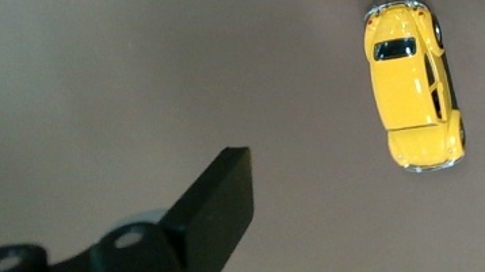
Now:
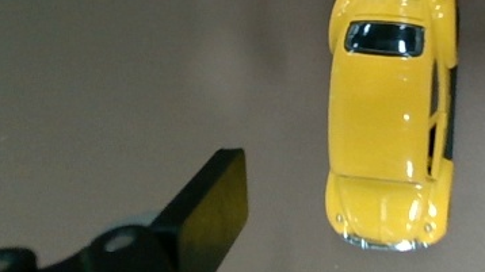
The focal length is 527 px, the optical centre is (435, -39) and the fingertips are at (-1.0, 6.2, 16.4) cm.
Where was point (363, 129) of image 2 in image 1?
[396, 102]
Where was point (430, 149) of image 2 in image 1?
[436, 104]
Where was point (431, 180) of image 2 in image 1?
[444, 122]
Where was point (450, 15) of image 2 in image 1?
[430, 26]
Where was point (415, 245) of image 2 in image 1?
[448, 164]
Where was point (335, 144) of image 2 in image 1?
[383, 114]
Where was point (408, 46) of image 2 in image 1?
[410, 49]
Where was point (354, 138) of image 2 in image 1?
[392, 108]
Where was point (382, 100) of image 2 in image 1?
[403, 84]
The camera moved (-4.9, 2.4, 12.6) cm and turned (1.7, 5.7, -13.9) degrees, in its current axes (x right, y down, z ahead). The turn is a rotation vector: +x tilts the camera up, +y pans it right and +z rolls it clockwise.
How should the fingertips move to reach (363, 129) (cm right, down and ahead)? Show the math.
In image 1: (396, 102)
Lens distortion: small
Without the rotation = (396, 102) rotated by (-1.7, -5.7, 13.9) degrees = (307, 101)
Disparity in x = 307 - 363 = -56 px
Pixels from centre = 307 - 435 = -128 px
Depth = (focal length · move right - pixels from centre · move ahead) / disparity = (527 · (-4.9) - (-128) · 12.6) / (-56) = (-2582.3 - (-1612.8)) / (-56) = -969.5 / (-56) = 17.3 cm
Right of the camera = (x - centre x) · depth / focal length = (363 - 435) · 17.3 / 527 = -2.4 cm
Down from the camera = (y - centre y) · depth / focal length = (129 - (-39)) · 17.3 / 527 = 5.5 cm
From the fingertips = (right, down, depth) - fingertips = (-2.4, 5.5, 17.3) - (-1.0, 6.2, 16.4) = (-1.4, -0.7, 0.9) cm
Between the fingers? maybe
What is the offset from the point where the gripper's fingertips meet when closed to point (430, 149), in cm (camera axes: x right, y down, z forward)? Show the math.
In image 1: (436, 104)
Lens distortion: small
Without the rotation = (436, 104) rotated by (-1.7, -5.7, 13.9) degrees = (347, 112)
Disparity in x = 347 - 430 = -83 px
Pixels from centre = 347 - 435 = -88 px
Depth = (focal length · move right - pixels from centre · move ahead) / disparity = (527 · (-4.9) - (-88) · 12.6) / (-83) = (-2582.3 - (-1108.8)) / (-83) = -1473.5 / (-83) = 17.8 cm
Right of the camera = (x - centre x) · depth / focal length = (430 - 435) · 17.8 / 527 = -0.2 cm
Down from the camera = (y - centre y) · depth / focal length = (149 - (-39)) · 17.8 / 527 = 6.3 cm
From the fingertips = (right, down, depth) - fingertips = (-0.2, 6.3, 17.8) - (-1.0, 6.2, 16.4) = (0.8, 0.1, 1.4) cm
Between the fingers? maybe
